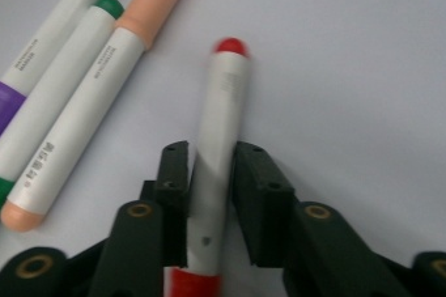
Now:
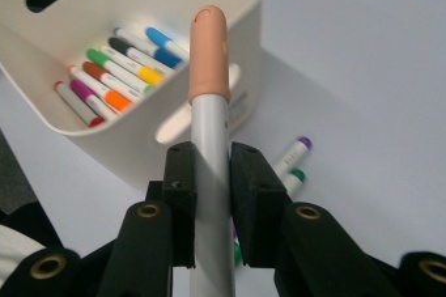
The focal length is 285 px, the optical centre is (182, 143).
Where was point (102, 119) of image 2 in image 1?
out of view
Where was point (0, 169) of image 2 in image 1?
out of view
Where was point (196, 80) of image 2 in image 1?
moved
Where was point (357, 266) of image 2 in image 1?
on the gripper
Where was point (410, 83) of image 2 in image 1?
out of view
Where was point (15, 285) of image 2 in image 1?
on the gripper
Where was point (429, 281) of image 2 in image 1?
on the gripper
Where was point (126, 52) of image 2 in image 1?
out of view
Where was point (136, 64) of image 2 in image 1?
out of view
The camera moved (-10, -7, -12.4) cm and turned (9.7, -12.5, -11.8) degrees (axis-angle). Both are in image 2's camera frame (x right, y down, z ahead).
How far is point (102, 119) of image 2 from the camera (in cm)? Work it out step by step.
Match in image 1: out of view, so can't triangulate
Depth ≈ 33.5 cm
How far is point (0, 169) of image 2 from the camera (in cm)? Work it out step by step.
Match in image 1: out of view, so can't triangulate
Depth ≈ 125.6 cm
